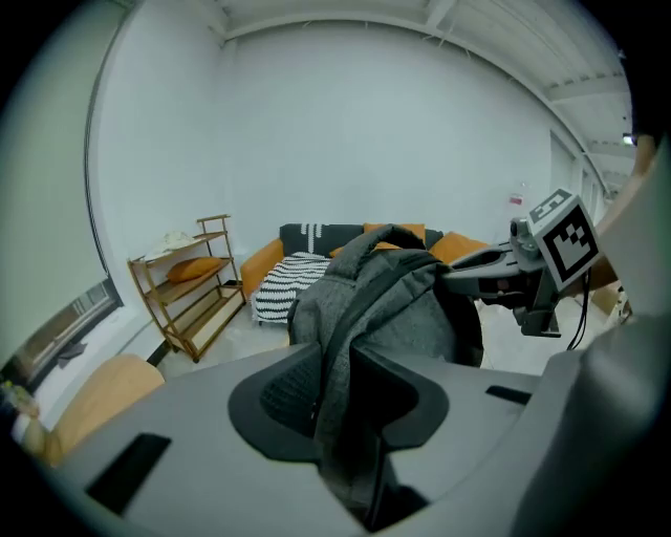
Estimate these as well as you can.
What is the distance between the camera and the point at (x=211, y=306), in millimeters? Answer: Close to 1409 mm.
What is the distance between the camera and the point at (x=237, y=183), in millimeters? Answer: Close to 1424 mm.
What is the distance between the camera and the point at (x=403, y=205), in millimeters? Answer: Close to 1521 mm.
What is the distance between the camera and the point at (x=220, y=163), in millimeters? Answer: Close to 1313 mm.
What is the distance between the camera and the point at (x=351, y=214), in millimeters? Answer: Close to 1576 mm.
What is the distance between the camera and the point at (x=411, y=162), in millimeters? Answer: Close to 1345 mm.
